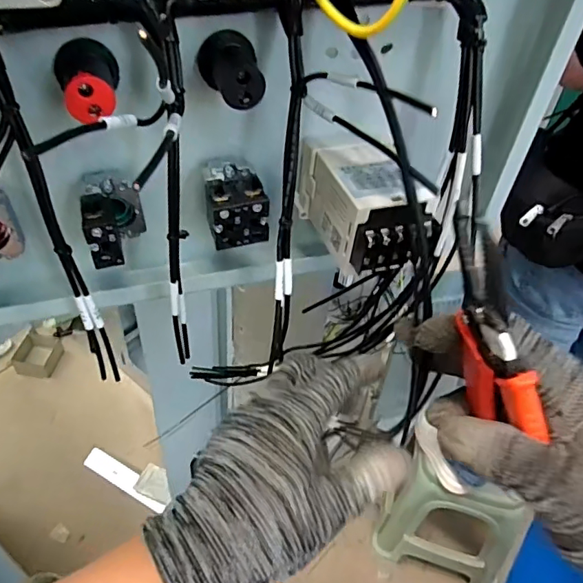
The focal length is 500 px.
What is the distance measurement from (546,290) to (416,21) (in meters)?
0.739

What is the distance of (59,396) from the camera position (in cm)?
200.7

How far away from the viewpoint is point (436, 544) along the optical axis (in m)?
1.631

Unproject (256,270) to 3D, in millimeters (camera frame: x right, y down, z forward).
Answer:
(-23, -14, 315)

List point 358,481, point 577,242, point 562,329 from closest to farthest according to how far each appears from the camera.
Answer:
point 358,481 < point 577,242 < point 562,329

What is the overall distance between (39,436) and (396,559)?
4.540 ft

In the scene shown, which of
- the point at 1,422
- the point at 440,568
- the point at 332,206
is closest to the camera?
the point at 332,206

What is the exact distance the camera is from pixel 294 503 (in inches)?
9.29

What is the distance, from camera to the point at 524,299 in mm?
924

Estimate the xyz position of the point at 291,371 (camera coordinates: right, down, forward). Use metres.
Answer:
(-0.001, 0.045, 0.288)

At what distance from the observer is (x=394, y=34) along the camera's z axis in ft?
0.879

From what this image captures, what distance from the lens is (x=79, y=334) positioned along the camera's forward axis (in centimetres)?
216.0

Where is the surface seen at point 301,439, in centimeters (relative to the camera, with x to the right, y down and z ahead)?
(0.4, 7.1, 24.7)

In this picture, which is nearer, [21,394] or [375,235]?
[375,235]

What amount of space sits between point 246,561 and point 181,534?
33mm

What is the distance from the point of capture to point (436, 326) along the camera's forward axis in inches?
10.19

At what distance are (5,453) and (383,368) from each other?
6.678 feet

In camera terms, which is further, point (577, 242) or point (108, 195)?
point (577, 242)

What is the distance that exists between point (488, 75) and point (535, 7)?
3.9 centimetres

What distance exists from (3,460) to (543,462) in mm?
2127

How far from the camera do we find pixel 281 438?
0.245 metres

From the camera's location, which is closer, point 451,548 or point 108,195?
point 108,195

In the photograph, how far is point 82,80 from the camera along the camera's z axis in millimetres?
197
